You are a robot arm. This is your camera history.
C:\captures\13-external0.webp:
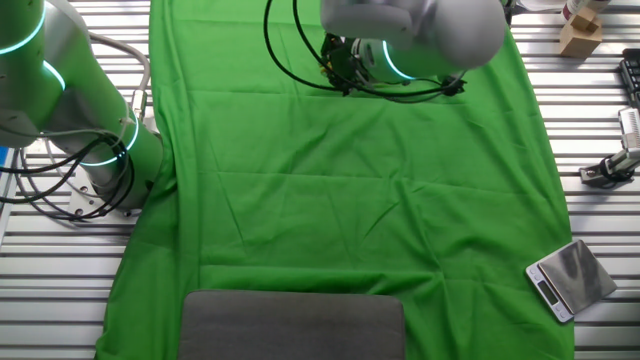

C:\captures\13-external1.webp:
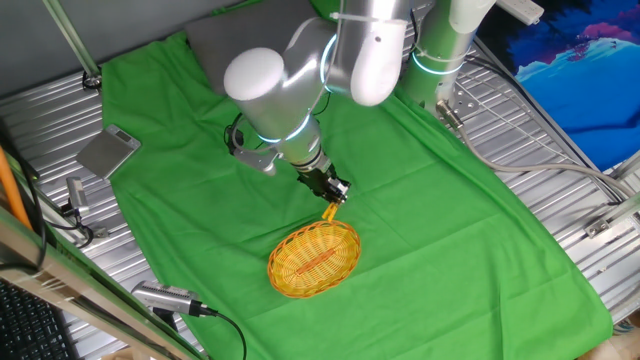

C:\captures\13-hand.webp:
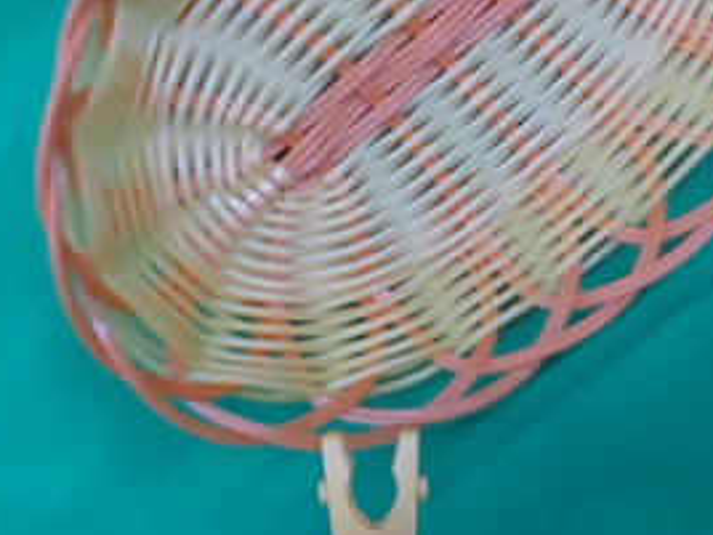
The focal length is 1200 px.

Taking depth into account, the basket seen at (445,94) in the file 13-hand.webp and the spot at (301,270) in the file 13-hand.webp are 5.6 cm apart.
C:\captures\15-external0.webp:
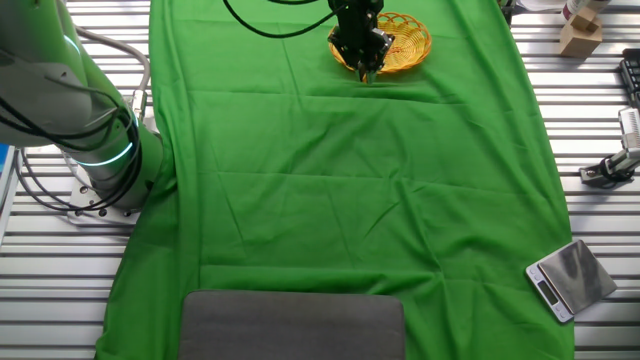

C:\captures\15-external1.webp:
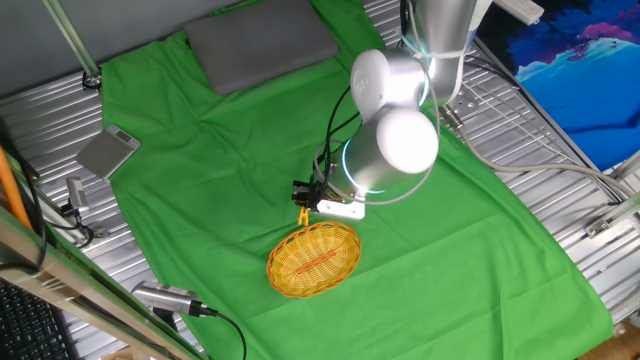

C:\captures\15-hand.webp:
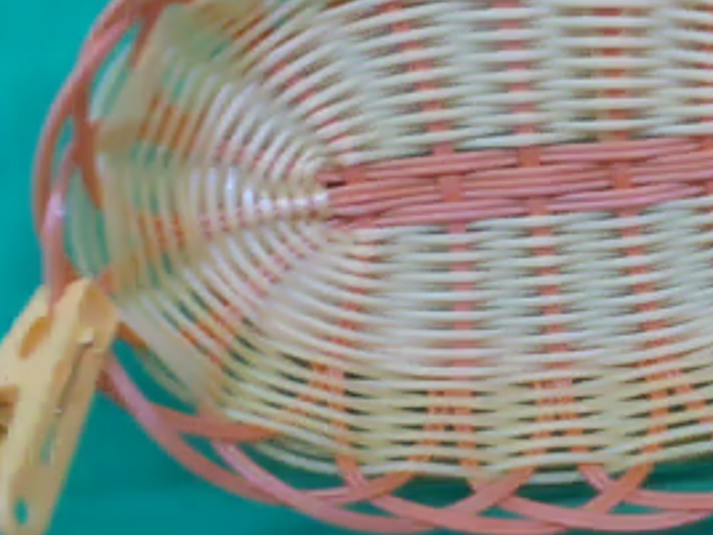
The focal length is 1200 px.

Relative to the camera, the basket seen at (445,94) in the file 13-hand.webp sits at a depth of 29.8 cm.
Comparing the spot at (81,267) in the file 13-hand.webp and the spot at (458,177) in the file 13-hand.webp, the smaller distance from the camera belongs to the spot at (81,267) in the file 13-hand.webp.
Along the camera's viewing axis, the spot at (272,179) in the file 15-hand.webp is 28.2 cm out.
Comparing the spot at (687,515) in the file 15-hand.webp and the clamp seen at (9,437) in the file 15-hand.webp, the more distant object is the spot at (687,515) in the file 15-hand.webp.
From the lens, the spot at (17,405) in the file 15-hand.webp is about 23.1 cm away.
